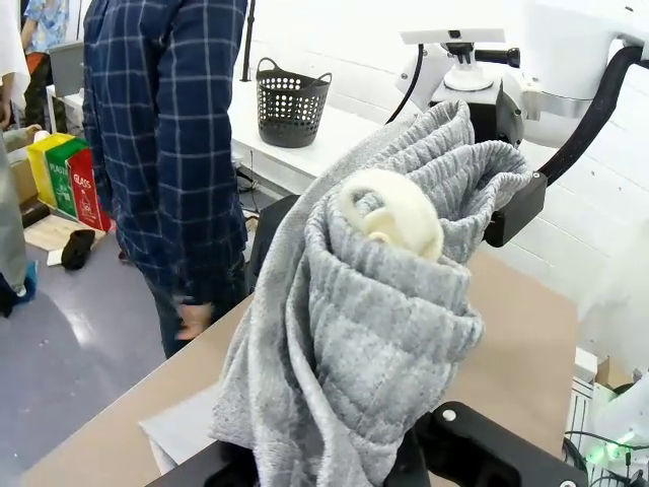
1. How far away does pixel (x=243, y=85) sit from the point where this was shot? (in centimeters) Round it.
Roughly 160 centimeters.
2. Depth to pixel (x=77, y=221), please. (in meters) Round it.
Roughly 1.91 meters.
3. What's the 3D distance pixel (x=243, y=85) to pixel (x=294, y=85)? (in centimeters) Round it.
Roughly 61 centimeters.
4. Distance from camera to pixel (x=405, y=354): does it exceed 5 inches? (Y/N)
N.
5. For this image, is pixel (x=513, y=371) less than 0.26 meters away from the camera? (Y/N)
N.
